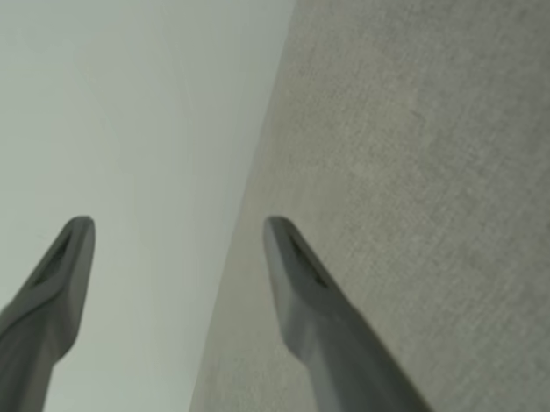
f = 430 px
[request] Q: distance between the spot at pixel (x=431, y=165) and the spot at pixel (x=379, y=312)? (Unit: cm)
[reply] 7.2 centimetres.
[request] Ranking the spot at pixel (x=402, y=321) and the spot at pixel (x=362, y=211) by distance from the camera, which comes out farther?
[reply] The spot at pixel (x=362, y=211).
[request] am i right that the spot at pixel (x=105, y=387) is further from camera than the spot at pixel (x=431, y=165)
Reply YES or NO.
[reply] YES.
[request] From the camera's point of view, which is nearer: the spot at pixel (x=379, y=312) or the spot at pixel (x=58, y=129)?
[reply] The spot at pixel (x=379, y=312).
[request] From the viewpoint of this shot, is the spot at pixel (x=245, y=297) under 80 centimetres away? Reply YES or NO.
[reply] YES.
